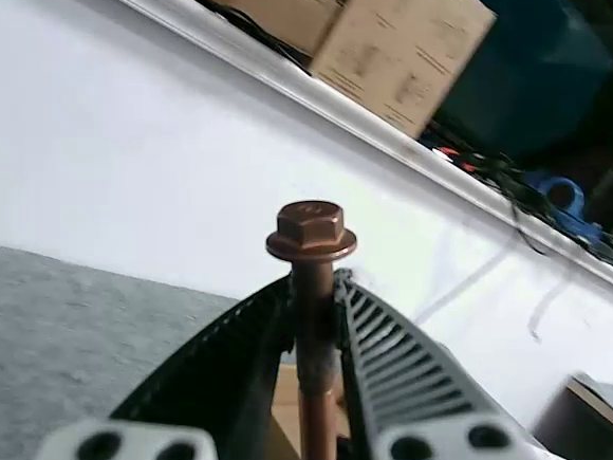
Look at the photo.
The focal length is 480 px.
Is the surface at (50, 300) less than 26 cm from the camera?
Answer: no
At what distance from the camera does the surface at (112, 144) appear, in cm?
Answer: around 43 cm
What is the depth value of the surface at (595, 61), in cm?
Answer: around 86 cm
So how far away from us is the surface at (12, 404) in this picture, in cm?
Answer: around 29 cm
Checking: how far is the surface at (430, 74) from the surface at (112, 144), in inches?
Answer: around 14 in
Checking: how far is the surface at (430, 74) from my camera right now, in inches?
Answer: around 21 in
